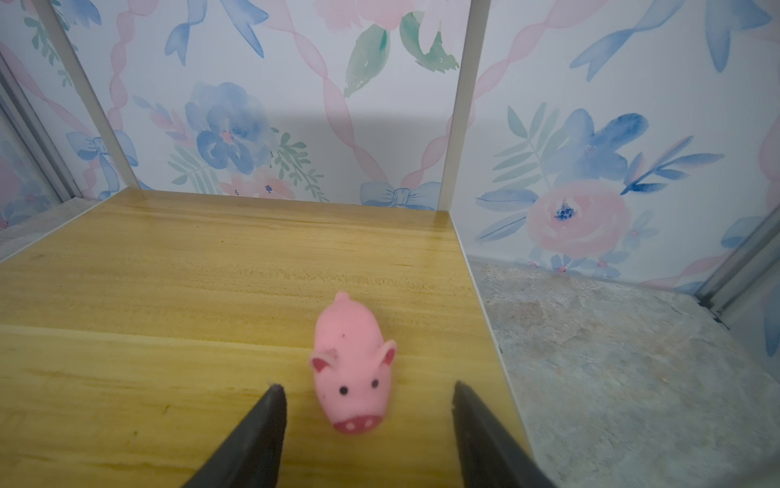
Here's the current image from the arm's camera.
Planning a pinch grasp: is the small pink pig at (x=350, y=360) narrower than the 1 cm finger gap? No.
